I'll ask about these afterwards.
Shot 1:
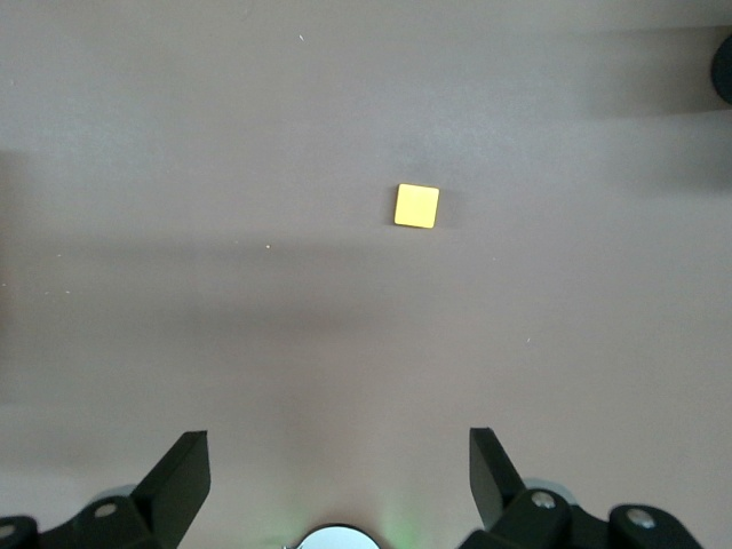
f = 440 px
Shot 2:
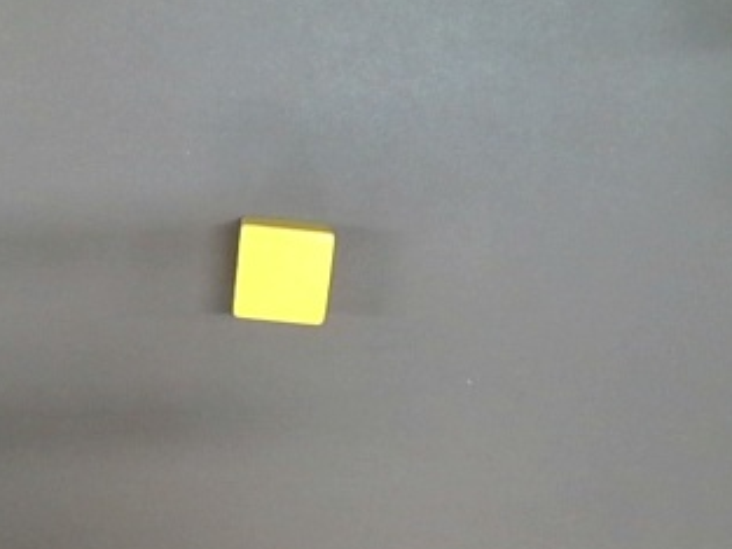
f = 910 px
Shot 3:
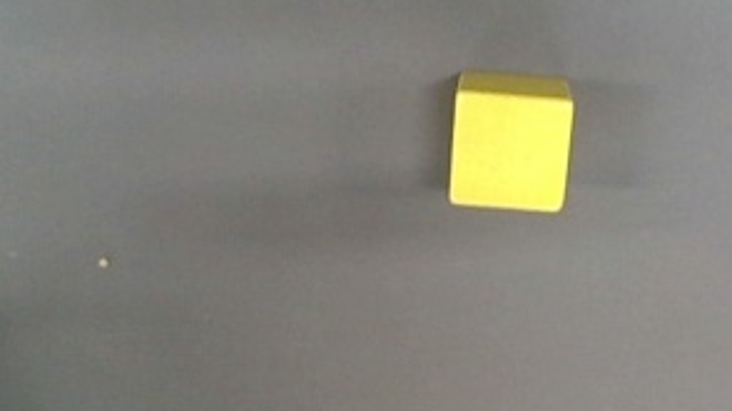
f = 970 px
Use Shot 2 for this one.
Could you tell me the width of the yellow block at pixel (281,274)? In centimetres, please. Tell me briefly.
For the yellow block at pixel (281,274), the width is 5.1 centimeters.

